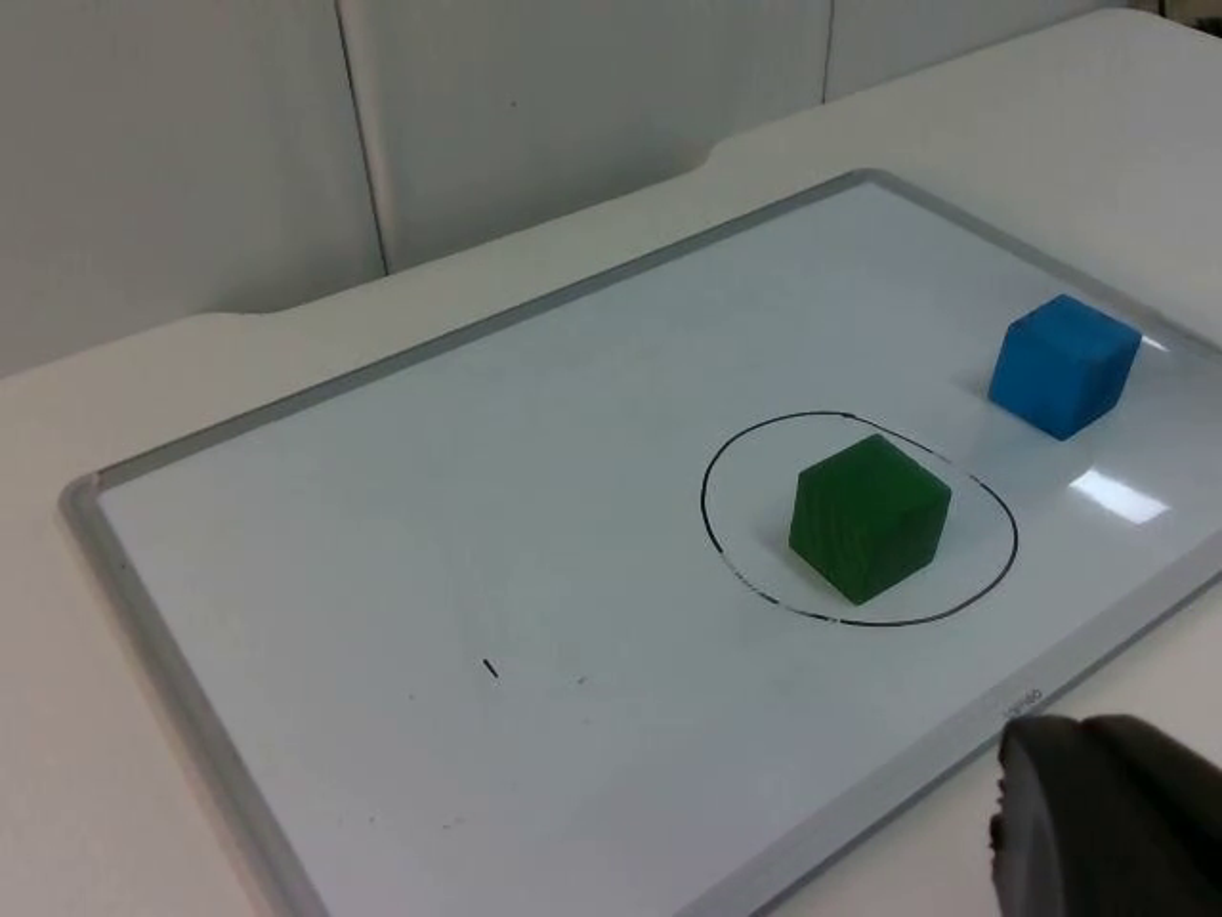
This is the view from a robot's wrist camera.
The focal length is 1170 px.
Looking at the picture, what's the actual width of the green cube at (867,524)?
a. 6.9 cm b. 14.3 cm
a.
